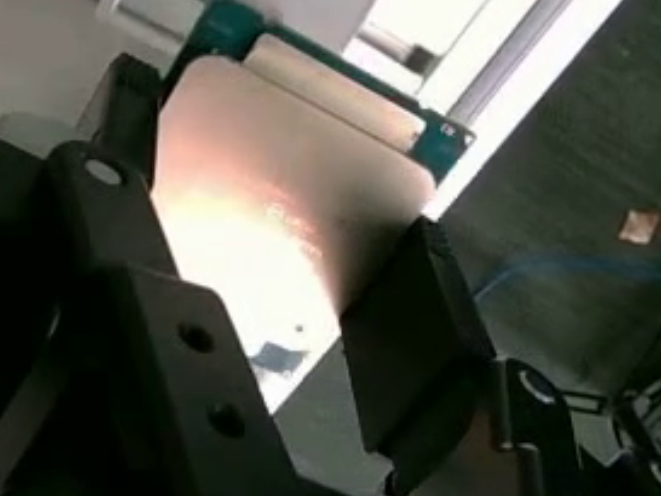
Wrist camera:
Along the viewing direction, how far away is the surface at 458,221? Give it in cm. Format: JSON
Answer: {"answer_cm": 136}
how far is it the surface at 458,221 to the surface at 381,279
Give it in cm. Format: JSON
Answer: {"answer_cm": 121}
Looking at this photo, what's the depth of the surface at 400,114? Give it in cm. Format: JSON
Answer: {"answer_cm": 15}
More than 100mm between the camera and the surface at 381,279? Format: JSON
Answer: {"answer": true}
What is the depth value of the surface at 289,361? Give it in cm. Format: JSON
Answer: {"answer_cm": 16}
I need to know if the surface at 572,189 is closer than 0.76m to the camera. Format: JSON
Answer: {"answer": false}
